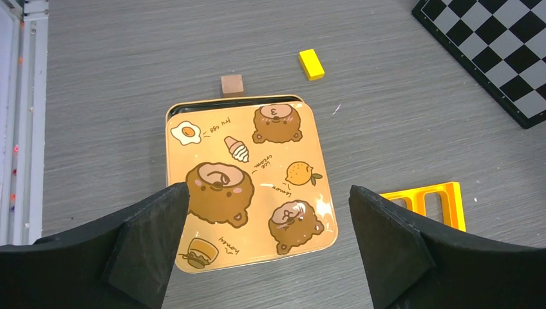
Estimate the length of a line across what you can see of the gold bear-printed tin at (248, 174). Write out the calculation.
Actual span ≈ 20.4 cm
Endpoints: (241, 98), (258, 262)
Span in pixels = sqrt((258 - 241)^2 + (262 - 98)^2) = 165 px
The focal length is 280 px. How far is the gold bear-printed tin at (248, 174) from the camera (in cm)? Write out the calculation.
Depth = focal length * actual span / span in pixels = 280 * 20.4 / 165 = 34.6 cm
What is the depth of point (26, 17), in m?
0.464
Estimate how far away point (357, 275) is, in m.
0.355
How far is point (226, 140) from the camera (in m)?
0.332
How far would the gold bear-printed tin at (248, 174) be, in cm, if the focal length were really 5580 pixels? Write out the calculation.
Depth = focal length * actual span / span in pixels = 5580 * 20.4 / 165 = 689.9 cm
